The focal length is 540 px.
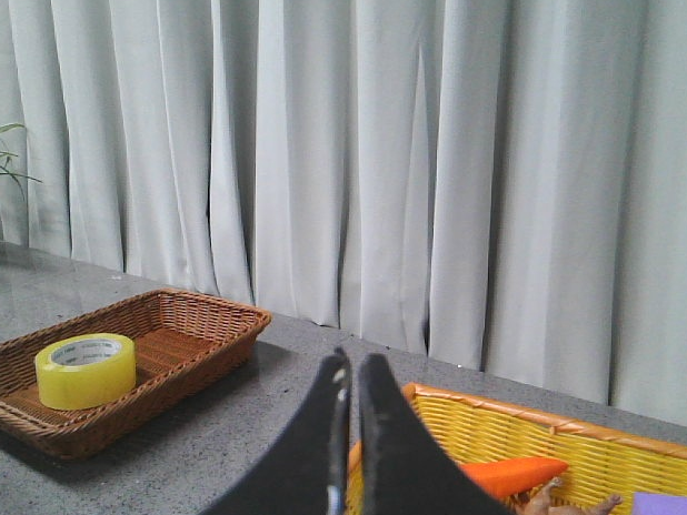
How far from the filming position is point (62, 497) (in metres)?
0.52

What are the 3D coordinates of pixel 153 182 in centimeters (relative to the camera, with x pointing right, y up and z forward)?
(-35.1, 13.9, 101.4)

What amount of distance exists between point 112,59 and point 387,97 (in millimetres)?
612

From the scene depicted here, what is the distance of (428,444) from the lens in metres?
0.08

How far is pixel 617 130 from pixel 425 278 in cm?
29.8

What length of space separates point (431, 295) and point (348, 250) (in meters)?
0.16

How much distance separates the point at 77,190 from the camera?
112.7 cm

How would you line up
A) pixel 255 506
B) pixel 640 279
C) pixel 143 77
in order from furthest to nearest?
pixel 143 77 > pixel 640 279 > pixel 255 506

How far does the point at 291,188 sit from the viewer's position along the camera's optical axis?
0.83m

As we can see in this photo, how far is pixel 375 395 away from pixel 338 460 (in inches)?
0.71

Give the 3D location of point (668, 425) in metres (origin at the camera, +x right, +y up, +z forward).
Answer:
(0.375, -0.194, 0.633)

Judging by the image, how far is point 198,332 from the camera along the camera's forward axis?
823mm

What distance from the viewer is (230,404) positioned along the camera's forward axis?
668 millimetres

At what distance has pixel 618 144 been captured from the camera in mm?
610

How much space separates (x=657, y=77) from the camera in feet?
1.92

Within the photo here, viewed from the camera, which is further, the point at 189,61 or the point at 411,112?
the point at 189,61

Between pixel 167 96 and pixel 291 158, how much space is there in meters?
0.26

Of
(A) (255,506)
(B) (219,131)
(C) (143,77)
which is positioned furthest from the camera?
(C) (143,77)

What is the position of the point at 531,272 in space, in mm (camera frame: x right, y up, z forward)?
(238, -19, 688)

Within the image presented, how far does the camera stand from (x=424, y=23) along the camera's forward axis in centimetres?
67.7

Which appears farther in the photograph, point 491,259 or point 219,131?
point 219,131

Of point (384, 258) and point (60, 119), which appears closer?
point (384, 258)

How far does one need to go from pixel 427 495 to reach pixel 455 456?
1.750 feet
